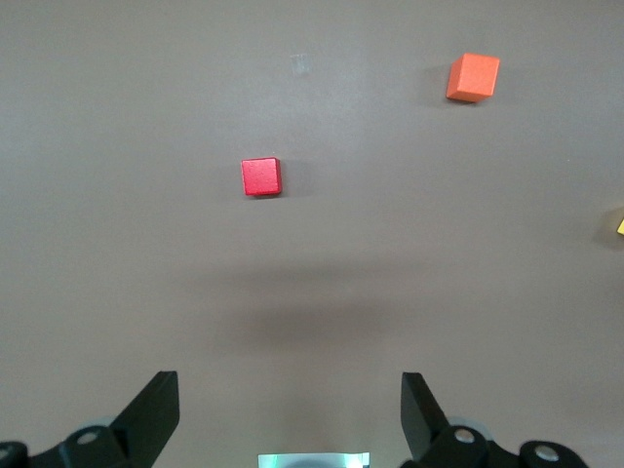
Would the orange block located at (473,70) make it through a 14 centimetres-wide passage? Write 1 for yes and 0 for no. 1
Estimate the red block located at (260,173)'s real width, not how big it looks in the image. About 5.2 centimetres across.
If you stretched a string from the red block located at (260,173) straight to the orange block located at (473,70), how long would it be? Roughly 31.9 centimetres.
